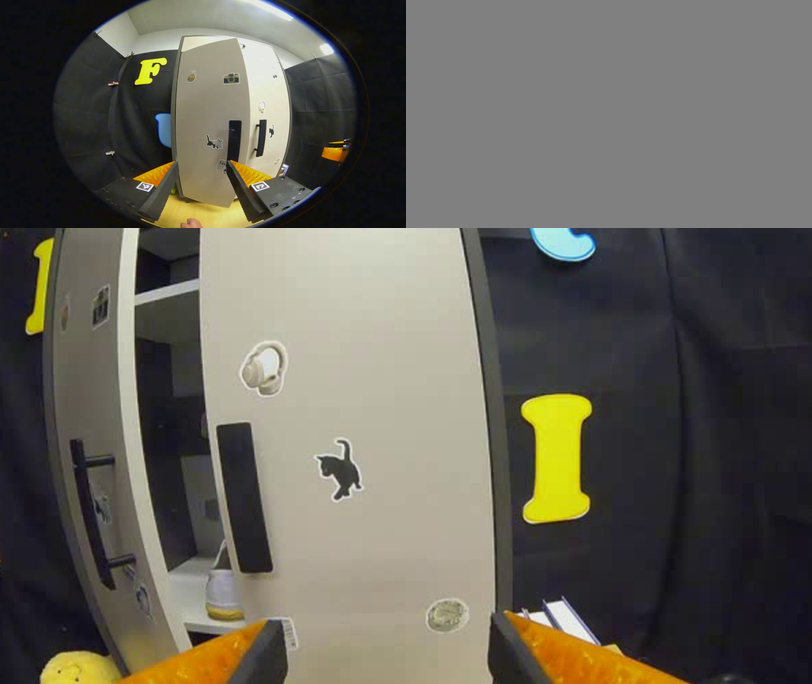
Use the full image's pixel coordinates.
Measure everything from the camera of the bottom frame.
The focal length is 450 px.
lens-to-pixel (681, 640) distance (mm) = 897
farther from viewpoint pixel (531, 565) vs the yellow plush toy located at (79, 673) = pixel (531, 565)
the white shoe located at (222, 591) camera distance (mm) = 479
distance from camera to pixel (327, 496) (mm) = 387
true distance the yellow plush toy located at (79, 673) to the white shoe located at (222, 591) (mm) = 537
